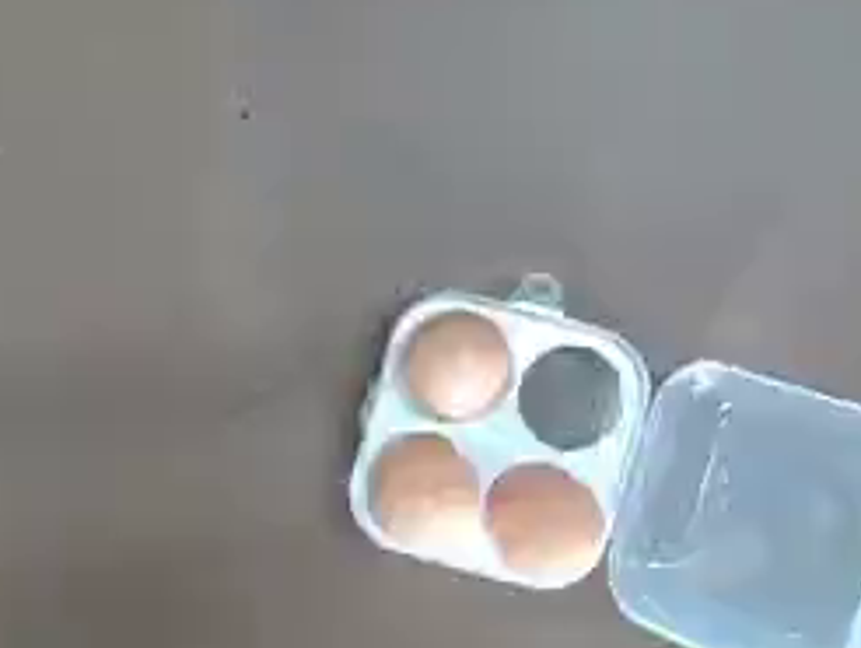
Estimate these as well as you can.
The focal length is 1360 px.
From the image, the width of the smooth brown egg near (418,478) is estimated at 4.1 centimetres.
